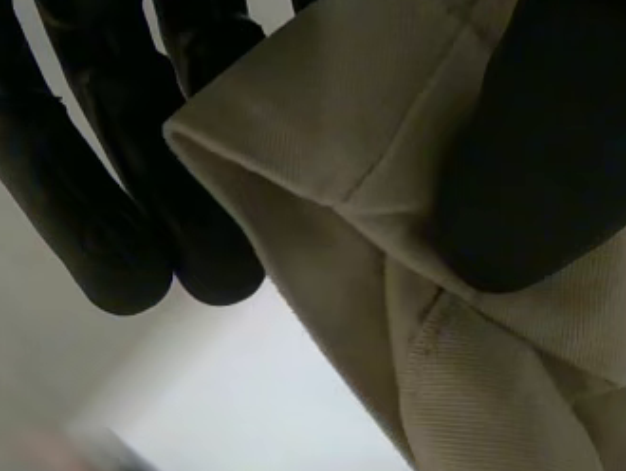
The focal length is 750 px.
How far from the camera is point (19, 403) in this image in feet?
1.972

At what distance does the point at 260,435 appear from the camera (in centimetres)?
48.3

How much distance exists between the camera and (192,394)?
1.960ft

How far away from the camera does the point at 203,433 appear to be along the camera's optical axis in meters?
0.533

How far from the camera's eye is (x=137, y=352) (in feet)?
2.122

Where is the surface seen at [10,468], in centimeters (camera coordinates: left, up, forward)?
(25.2, -19.3, 59.9)

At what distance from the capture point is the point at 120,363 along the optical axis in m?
0.640

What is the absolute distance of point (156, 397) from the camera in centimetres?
63.6

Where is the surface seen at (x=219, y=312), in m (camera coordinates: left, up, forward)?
(0.086, -0.071, 0.681)

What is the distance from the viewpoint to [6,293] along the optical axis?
0.593m

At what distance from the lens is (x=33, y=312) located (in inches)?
23.75
